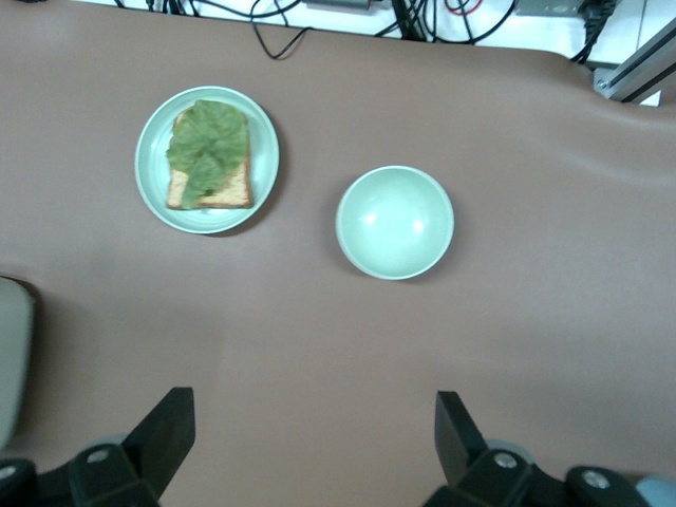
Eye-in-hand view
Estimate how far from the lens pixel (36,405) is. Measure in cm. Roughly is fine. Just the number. 58
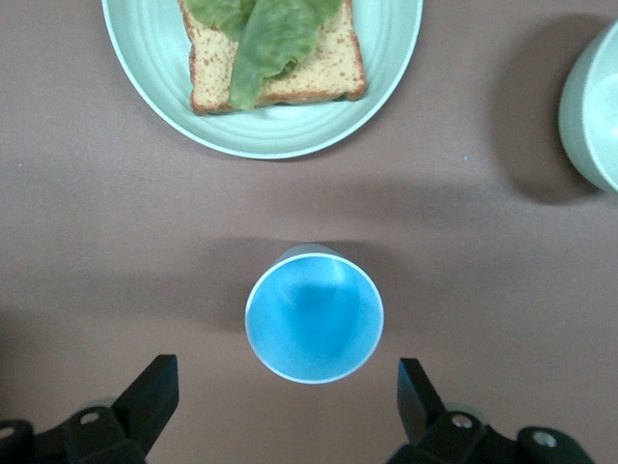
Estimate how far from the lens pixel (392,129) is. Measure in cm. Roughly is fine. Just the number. 27
